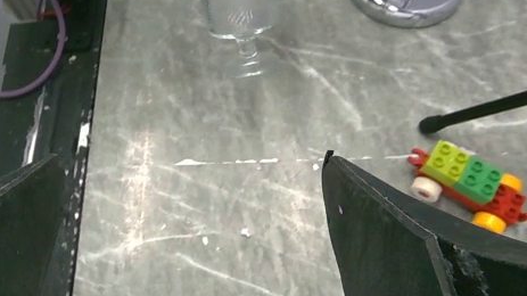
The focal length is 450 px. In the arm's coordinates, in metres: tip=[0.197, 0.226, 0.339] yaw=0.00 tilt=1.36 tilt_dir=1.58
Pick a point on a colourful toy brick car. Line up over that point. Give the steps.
Colourful toy brick car: at (474, 182)
Spot straight below the gripper: (221, 285)
Gap right in the picture ≈ 0.239 m
Gap up in the picture ≈ 0.084 m
Picture right, in the arm's axes = (cos(yaw), sin(yaw)) = (cos(0.00), sin(0.00)) = (1.000, 0.000)
Picture up, in the arm's axes = (-sin(yaw), cos(yaw)) = (0.000, 1.000)
Move = gap right × picture right + gap up × picture up = 0.239 × (1.000, 0.000) + 0.084 × (0.000, 1.000) = (0.239, 0.084) m
New position = tip + move = (0.197, 0.226) + (0.239, 0.084) = (0.436, 0.310) m
Length of the move = √(0.239² + 0.084²) = 0.253 m
Already lined up (within 0.02 m)? 0.253 ≥ 0.02, so no
